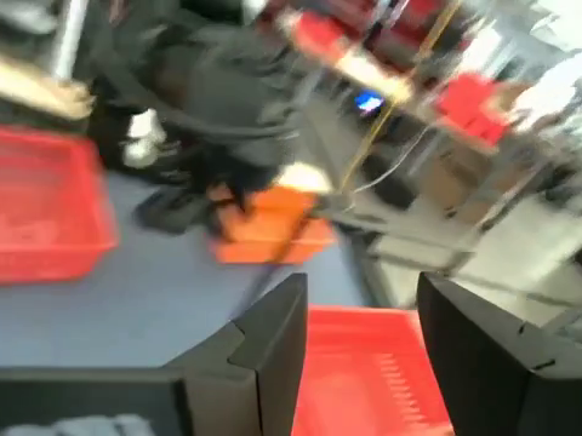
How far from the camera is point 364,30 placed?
3411mm

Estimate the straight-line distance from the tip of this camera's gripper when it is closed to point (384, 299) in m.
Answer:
0.472

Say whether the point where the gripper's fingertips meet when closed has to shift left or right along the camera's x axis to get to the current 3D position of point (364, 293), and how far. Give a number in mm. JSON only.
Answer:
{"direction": "right", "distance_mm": 87}

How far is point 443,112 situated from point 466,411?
113.71 inches

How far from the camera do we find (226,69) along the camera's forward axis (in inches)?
10.60

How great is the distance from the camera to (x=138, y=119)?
48.4 cm

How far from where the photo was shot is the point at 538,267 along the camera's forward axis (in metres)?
3.804

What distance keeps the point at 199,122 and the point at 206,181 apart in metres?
0.107

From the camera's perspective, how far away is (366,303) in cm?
55.1

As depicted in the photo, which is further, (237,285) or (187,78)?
(237,285)

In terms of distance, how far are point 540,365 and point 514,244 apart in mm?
4560

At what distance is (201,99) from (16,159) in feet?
0.903

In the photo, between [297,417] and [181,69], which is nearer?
[181,69]

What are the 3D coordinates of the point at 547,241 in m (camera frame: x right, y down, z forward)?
(2.776, 0.256, 4.000)

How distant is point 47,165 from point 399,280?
7.474 ft

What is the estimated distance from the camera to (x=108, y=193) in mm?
471

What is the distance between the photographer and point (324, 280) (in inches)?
21.46

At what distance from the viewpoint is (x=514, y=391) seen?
0.193ft

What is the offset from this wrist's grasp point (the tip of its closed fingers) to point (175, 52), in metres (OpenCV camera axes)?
(-0.097, -0.129, 0.161)

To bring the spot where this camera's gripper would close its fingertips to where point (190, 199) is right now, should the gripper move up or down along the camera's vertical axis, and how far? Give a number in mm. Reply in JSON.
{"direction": "up", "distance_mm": 35}

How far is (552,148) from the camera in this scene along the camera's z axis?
3195 mm

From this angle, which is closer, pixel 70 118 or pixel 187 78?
pixel 187 78

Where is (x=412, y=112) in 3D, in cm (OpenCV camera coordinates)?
(79.2, -68.7, 248.4)

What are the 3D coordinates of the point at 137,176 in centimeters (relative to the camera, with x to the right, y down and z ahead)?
(-19.4, -5.3, 51.8)

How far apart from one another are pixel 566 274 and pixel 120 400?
4730mm

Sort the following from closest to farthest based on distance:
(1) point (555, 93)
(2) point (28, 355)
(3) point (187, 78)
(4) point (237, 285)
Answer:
(3) point (187, 78) → (2) point (28, 355) → (4) point (237, 285) → (1) point (555, 93)

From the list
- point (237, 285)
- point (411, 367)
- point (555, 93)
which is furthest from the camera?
point (555, 93)
